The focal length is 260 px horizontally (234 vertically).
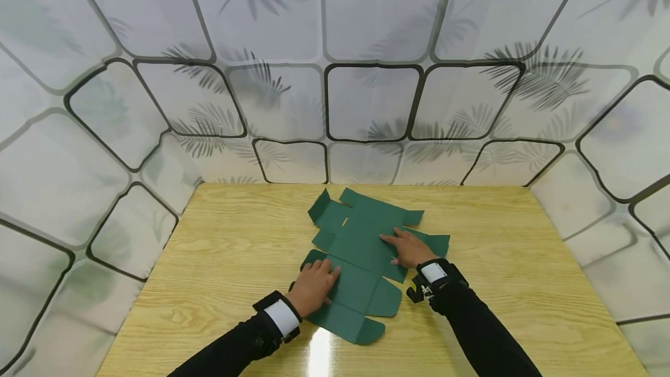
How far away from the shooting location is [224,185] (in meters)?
0.785

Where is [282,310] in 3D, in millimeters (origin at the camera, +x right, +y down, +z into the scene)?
(-87, 222, 422)

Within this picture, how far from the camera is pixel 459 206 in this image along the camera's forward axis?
725 millimetres

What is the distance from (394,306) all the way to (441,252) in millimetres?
171

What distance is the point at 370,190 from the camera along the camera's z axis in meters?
0.761

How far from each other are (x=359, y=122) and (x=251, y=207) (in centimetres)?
39.2

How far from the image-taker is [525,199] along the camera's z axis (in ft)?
2.435

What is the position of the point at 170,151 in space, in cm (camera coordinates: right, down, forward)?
(-41.5, -10.3, 64.6)

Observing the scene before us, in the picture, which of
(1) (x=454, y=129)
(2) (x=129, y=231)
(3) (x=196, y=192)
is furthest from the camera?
(3) (x=196, y=192)

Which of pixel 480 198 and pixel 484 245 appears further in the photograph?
pixel 480 198

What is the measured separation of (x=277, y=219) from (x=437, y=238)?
41.3 cm

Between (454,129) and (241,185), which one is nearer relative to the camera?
(454,129)

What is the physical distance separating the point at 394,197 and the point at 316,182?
233mm

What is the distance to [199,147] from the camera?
66.9 centimetres

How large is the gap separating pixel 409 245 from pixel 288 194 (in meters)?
0.384

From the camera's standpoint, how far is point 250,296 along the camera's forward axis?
56.5 cm

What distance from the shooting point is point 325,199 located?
0.719 meters

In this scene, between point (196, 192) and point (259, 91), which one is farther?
point (196, 192)

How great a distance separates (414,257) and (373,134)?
32.1 centimetres

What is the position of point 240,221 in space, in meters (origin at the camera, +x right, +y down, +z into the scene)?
(-0.254, 0.100, 0.694)

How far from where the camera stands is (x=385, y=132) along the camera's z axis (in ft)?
2.019

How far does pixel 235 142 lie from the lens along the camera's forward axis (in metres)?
0.653

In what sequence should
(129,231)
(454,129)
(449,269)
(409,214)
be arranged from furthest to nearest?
(409,214)
(454,129)
(129,231)
(449,269)
